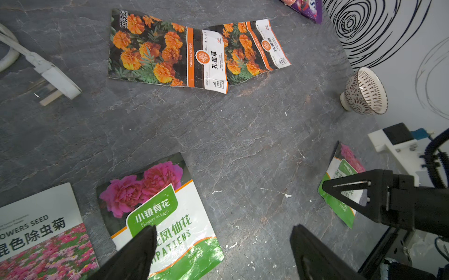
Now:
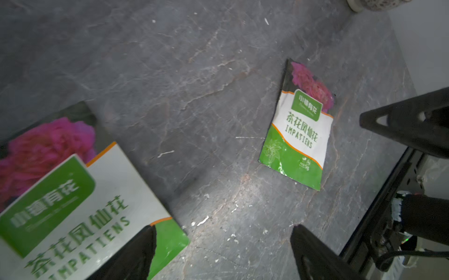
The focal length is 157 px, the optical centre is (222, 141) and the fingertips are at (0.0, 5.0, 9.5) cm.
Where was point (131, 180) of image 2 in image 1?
[196, 206]
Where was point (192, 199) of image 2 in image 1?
[228, 227]
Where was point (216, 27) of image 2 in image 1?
[255, 116]
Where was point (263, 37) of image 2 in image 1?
[283, 123]
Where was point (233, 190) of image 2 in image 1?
[255, 226]
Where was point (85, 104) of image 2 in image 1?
[180, 154]
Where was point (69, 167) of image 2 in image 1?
[167, 191]
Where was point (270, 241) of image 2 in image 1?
[277, 275]
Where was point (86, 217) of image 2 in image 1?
[170, 225]
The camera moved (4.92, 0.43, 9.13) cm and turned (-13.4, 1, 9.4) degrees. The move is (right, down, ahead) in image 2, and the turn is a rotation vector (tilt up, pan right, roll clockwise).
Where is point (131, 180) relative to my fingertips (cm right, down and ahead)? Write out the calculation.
Match in image 1: (196, 206)
Lens distortion: small
Without the rotation = (196, 206) rotated by (13.4, -1, -9.4) degrees = (202, 170)
Shift in x = 202 − 131 = 71 px
Pixels from centre = 202 − 222 = -20 px
Depth = (focal length × move right − pixels from centre × move ahead) ÷ shift = (157 × 4.92 − (-20) × 9.13) ÷ 71 = (772.44 − (-182.6)) ÷ 71 = 955.04 ÷ 71 = 13.5 cm
Right of the camera ≈ -7.9 cm
Down from the camera ≈ 3.2 cm
Offset = (right, down, depth) − fingertips = (-7.9, 3.2, 13.5) − (0.0, 5.0, 9.5) = (-7.9, -1.8, 4.0) cm
Is that point where the fingertips would close? no
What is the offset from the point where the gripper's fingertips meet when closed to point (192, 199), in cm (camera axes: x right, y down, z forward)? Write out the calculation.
Match in image 1: (228, 227)
Lens distortion: small
Without the rotation = (228, 227) rotated by (13.4, -1, -9.4) degrees = (235, 182)
Shift in x = 235 − 192 = 43 px
Pixels from centre = 235 − 222 = 13 px
Depth = (focal length × move right − pixels from centre × move ahead) ÷ shift = (157 × 4.92 − 13 × 9.13) ÷ 43 = (772.44 − 118.69) ÷ 43 = 653.75 ÷ 43 = 15.2 cm
Right of the camera ≈ -2.9 cm
Down from the camera ≈ 5.2 cm
Offset = (right, down, depth) − fingertips = (-2.9, 5.2, 15.2) − (0.0, 5.0, 9.5) = (-2.9, 0.2, 5.7) cm
Is that point where the fingertips would close? no
